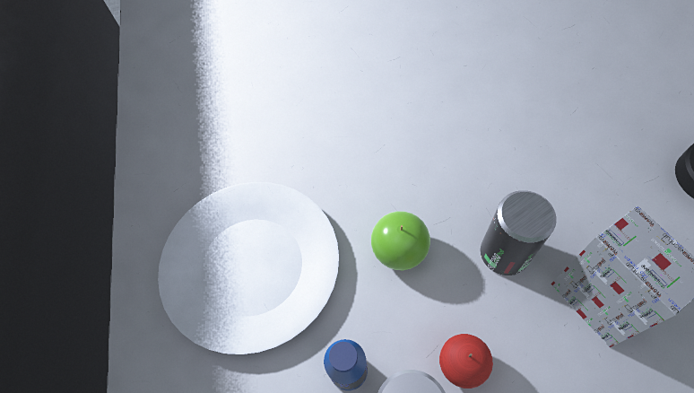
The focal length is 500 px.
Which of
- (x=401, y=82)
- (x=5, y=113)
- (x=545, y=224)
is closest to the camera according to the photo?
(x=545, y=224)

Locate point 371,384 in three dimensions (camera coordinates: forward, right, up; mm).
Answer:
(610, 30, -229)

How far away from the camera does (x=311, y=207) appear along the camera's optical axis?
27.75 inches

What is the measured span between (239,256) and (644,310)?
491mm

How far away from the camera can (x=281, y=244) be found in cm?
69.9

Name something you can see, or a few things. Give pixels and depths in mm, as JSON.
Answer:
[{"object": "plate", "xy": [248, 267], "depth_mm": 686}, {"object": "bottle", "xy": [346, 364], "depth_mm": 528}, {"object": "box", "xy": [631, 278], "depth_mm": 501}, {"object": "can", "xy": [517, 231], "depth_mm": 560}]

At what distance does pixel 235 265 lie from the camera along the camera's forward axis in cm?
68.9

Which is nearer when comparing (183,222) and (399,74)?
(183,222)

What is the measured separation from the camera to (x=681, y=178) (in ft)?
2.287

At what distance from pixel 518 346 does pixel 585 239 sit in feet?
0.591

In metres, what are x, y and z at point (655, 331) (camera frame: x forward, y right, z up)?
(0.618, 0.383, -0.168)

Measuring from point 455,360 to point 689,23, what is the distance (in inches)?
28.29

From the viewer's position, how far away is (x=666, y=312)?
0.483m

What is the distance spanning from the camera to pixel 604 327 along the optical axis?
0.596 meters

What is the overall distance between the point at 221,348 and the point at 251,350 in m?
0.039

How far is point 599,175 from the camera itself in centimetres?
72.3

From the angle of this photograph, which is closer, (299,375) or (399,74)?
(299,375)

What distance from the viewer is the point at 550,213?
0.568 meters
